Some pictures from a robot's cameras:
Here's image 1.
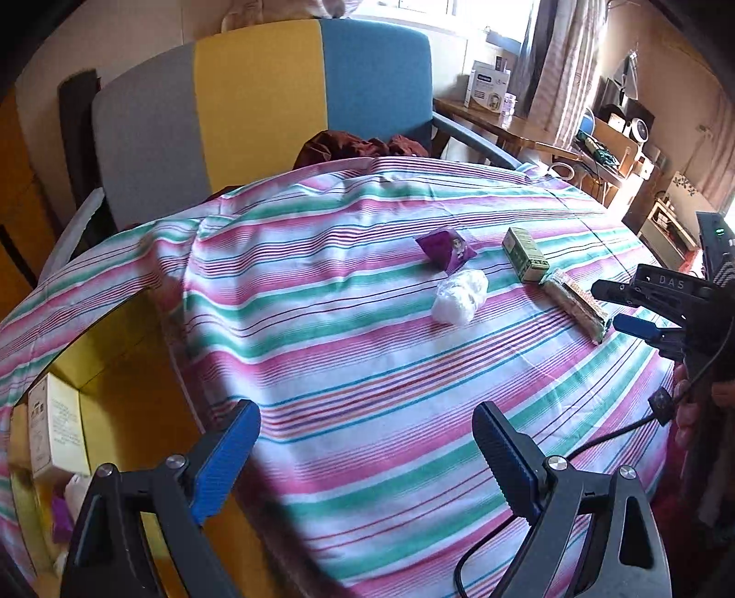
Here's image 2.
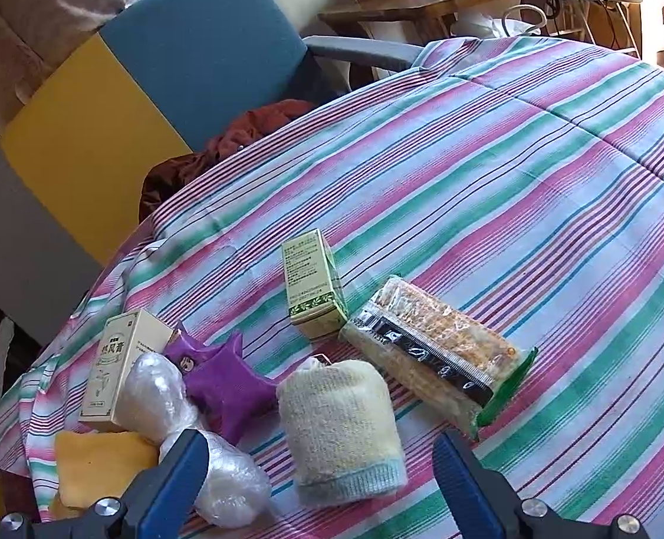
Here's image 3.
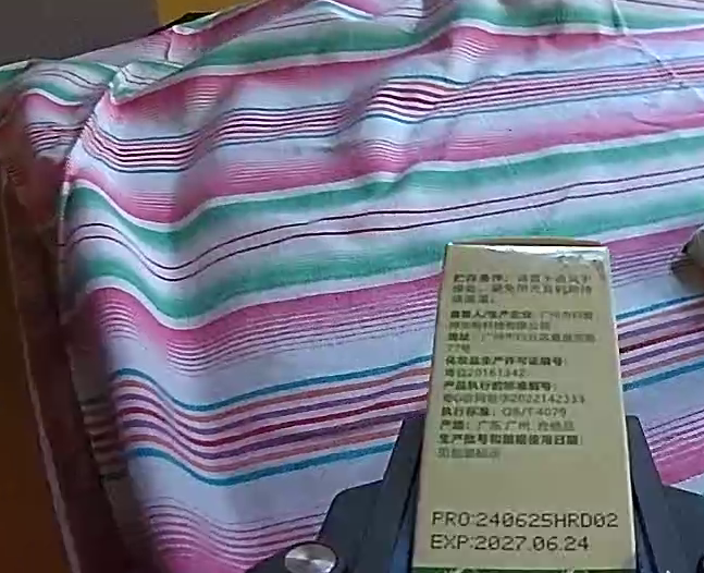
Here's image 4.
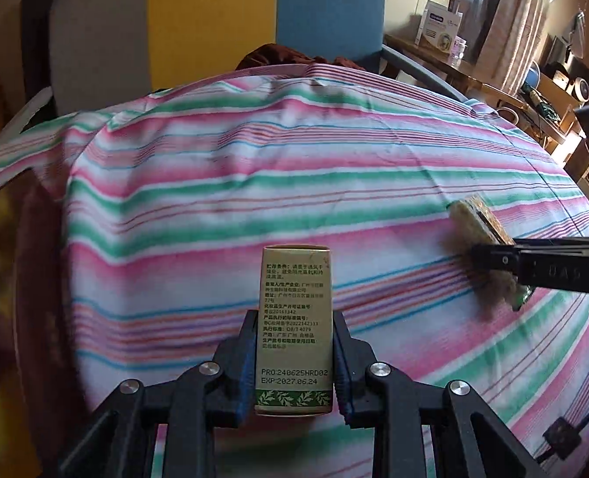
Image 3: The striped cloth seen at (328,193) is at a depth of 29.5 cm.
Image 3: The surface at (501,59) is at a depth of 36.8 cm.
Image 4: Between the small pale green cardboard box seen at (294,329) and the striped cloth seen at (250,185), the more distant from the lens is the striped cloth.
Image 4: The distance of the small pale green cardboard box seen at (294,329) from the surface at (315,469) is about 7.6 cm.
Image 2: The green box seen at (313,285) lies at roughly 22.4 cm from the camera.
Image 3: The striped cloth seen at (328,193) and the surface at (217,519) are 15.5 cm apart.
